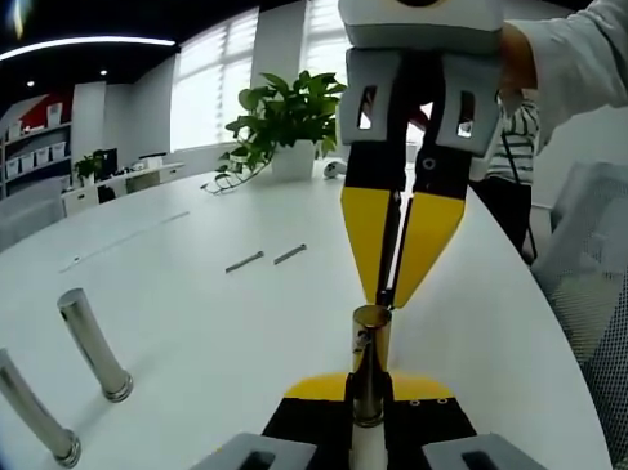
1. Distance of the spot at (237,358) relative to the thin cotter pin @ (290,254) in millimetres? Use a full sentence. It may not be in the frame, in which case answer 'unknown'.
Measured in 3D, the distance from the thin cotter pin @ (290,254) to the spot at (237,358) is 158 millimeters.
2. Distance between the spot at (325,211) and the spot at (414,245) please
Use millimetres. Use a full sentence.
Measured point to point, the spot at (325,211) and the spot at (414,245) are 369 millimeters apart.
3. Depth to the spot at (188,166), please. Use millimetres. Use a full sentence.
The spot at (188,166) has a depth from the camera of 3630 millimeters.
